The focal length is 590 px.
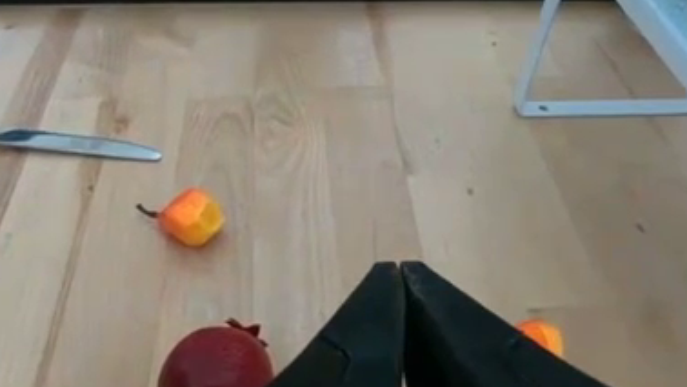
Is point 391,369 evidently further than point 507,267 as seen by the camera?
No

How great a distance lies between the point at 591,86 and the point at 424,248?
21.2 centimetres

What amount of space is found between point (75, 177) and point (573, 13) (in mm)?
426

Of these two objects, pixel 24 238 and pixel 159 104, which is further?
pixel 159 104

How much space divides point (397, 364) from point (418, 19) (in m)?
0.462

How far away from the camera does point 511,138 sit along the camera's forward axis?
397 mm

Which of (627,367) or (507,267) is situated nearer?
(627,367)

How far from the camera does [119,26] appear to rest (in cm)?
46.8

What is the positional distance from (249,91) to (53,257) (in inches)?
6.84

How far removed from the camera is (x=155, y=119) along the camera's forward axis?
0.393m

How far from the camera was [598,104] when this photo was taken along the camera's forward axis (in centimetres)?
42.4

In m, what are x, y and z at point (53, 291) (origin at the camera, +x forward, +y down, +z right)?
(0.299, 0.050, -0.149)

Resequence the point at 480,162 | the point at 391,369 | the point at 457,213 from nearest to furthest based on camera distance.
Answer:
1. the point at 391,369
2. the point at 457,213
3. the point at 480,162

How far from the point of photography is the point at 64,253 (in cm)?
31.6

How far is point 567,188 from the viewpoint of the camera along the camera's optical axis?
1.204 feet

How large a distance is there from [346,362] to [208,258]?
0.860 feet

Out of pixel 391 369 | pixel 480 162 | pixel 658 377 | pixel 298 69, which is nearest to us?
pixel 391 369

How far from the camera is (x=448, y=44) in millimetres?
470

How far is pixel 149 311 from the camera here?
0.966 ft

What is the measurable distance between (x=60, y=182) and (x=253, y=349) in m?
0.184

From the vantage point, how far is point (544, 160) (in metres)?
0.383

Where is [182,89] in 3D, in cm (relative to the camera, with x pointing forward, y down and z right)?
(41.6, -7.4, -11.5)

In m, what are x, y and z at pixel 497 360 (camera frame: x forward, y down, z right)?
(0.067, 0.019, 0.018)
